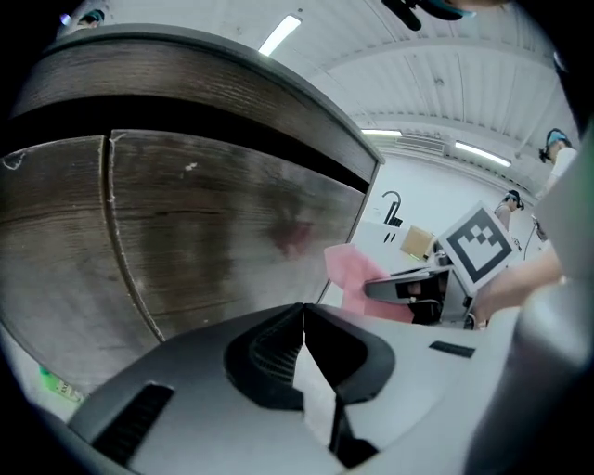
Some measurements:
What's the camera's distance to the spot at (417, 193)? 313.6 cm
What's the camera's distance to the spot at (426, 213)? 300.4 cm
What's the camera's distance to the spot at (171, 261)? 11.2 cm
What's the camera's distance to the spot at (181, 199)? 9.8 cm
